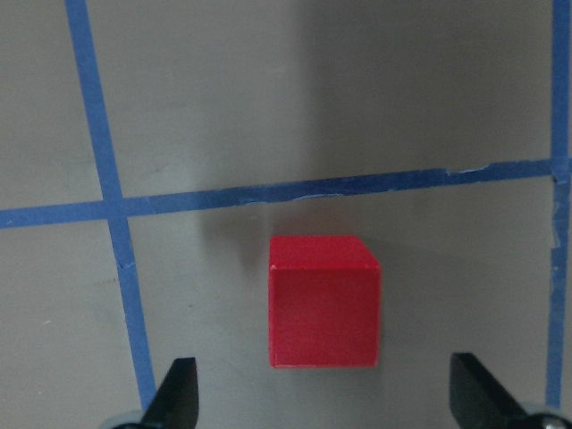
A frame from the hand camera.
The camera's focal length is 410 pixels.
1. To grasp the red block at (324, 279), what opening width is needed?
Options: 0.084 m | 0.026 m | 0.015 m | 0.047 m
0.047 m
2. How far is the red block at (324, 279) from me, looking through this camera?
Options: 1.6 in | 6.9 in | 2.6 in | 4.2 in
6.9 in
